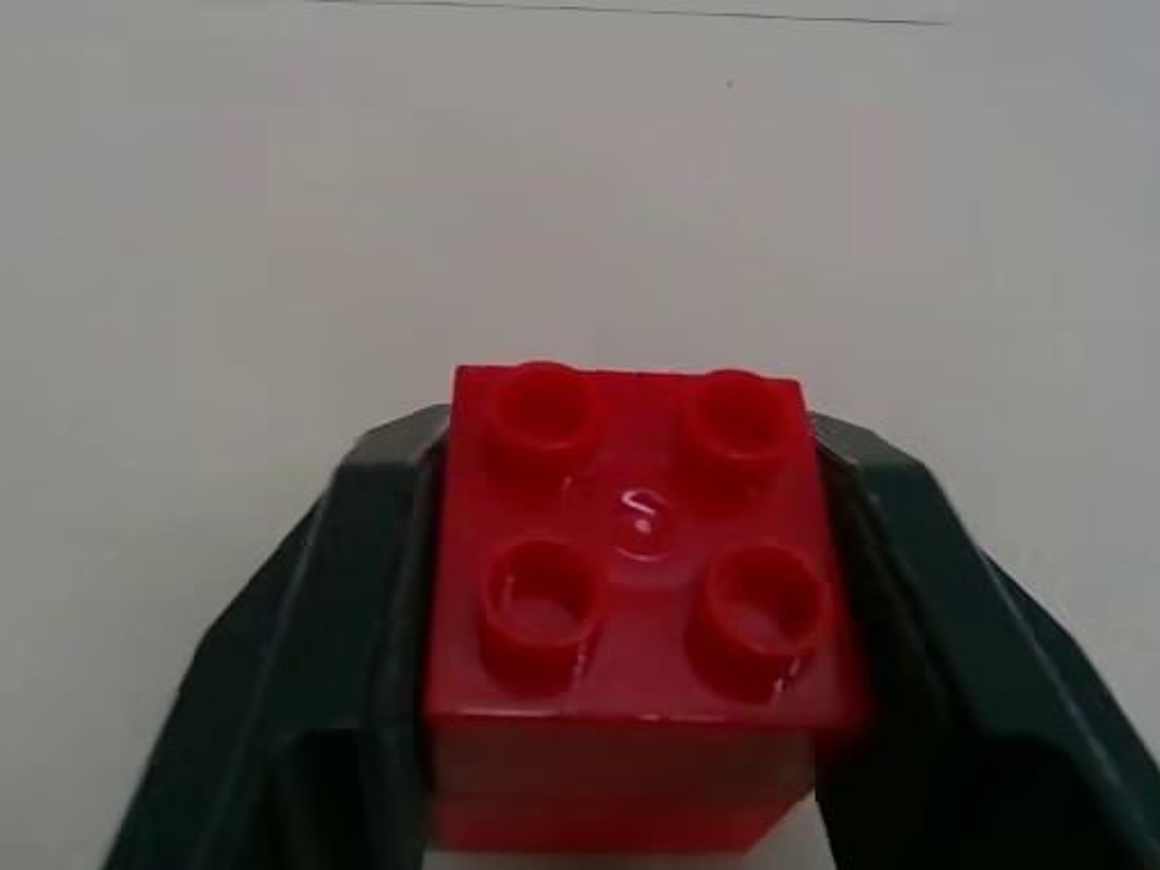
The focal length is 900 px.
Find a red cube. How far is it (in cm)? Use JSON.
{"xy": [633, 601], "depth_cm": 6.7}
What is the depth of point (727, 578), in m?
0.066
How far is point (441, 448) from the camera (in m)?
0.078
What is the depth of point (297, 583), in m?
0.061
